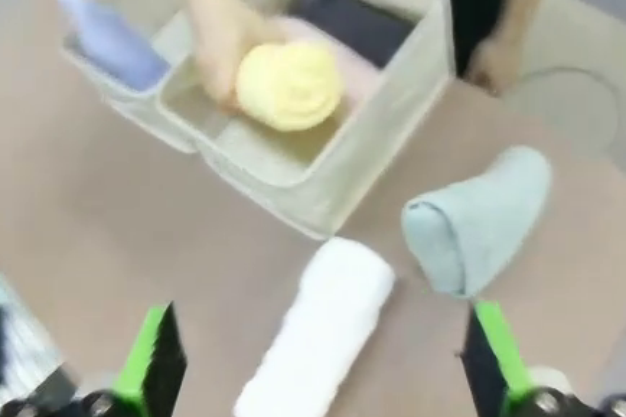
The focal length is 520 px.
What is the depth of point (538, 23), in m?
1.678
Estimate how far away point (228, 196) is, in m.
0.642
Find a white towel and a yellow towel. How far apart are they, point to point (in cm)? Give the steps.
White towel: pixel (345, 284), depth: about 48.8 cm
Yellow towel: pixel (290, 88), depth: about 49.8 cm
Offset across the image: about 19.4 cm
Depth offset = 49.8 - 48.8 = 1.0 cm
Straight-line distance = sqrt(offset across the image^2 + depth offset^2) = sqrt(19.4^2 + 1.0^2) = 19.4 cm
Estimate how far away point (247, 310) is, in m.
0.578
